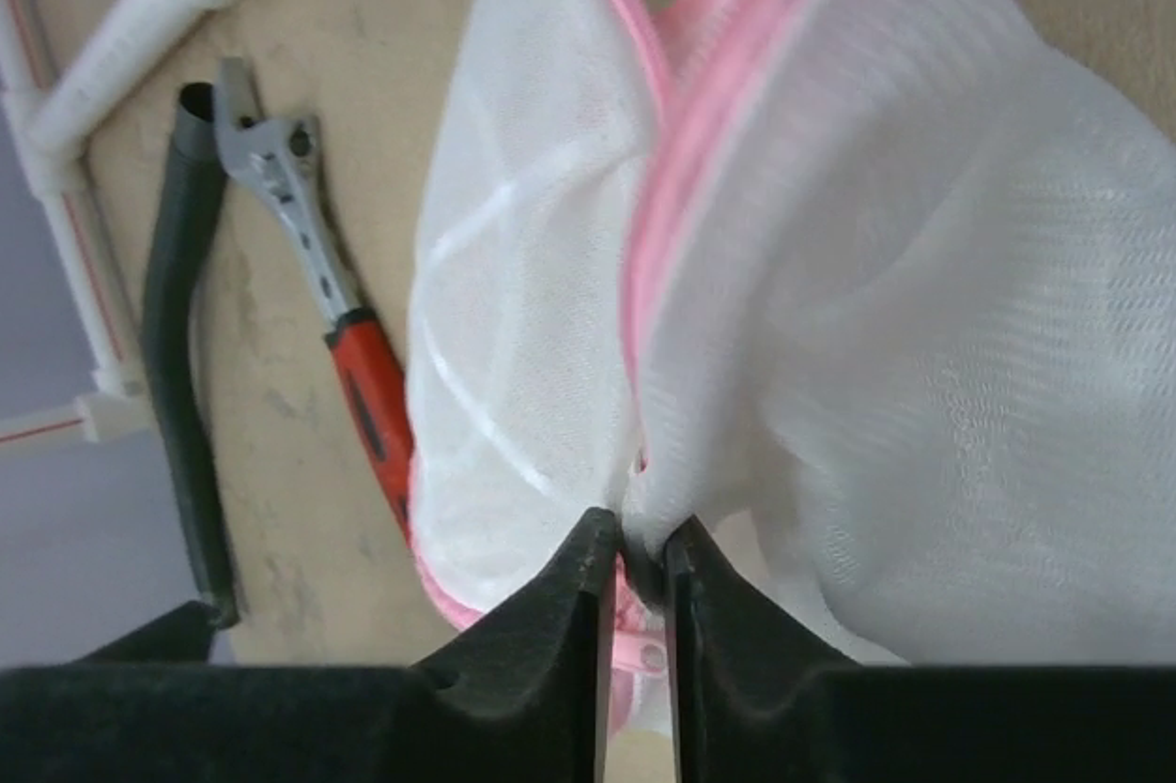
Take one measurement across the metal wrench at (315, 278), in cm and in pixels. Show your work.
True size ≈ 20.1 cm
Edge pixels: (242, 61), (396, 518)
Apparent size = √((396 - 242)² + (518 - 61)²) = 482 px
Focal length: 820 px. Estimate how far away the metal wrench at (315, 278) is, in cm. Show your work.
Distance = focal length × true size / apparent size = 820 × 20.1 / 482 = 34.2 cm
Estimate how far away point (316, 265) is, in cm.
32.5
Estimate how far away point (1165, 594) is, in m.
0.137
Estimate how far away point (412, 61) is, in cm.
25.8
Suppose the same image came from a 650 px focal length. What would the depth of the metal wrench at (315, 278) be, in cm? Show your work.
Distance = focal length × true size / apparent size = 650 × 20.1 / 482 = 27.1 cm
